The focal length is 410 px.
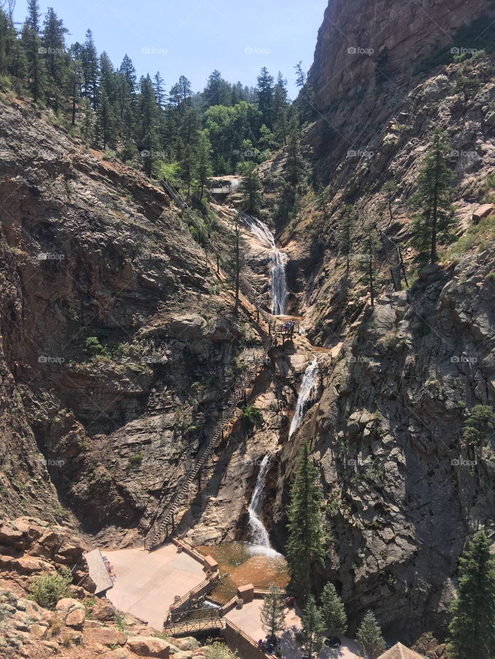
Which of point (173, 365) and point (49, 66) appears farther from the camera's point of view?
point (49, 66)

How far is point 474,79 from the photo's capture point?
44000mm

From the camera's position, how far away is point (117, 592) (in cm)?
2220

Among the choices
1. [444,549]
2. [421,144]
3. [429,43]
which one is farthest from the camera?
[429,43]

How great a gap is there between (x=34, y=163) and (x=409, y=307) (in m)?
29.4

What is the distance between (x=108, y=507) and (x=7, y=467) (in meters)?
7.62

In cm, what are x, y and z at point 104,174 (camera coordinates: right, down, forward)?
(-1284, -1395, 3709)

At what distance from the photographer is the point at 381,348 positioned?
26406 mm

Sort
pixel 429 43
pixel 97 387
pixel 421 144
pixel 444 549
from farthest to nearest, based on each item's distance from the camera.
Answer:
pixel 429 43 > pixel 421 144 > pixel 97 387 > pixel 444 549

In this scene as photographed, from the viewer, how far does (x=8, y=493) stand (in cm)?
2088

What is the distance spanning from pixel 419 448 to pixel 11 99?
40277 millimetres

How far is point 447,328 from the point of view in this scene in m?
24.1

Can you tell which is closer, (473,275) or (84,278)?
(473,275)

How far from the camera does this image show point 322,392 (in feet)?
103

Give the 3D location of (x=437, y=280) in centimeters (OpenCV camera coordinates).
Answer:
(1239, -318, 2688)

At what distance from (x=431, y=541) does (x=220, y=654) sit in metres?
11.2

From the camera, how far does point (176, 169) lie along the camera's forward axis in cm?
5303

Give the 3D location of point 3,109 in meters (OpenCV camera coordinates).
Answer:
(-19.09, -17.24, 32.22)

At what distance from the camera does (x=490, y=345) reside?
71.0 ft

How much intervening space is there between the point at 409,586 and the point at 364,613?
2.68 metres

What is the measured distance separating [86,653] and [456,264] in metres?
26.6

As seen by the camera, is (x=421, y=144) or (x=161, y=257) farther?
(x=421, y=144)

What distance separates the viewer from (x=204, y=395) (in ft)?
107
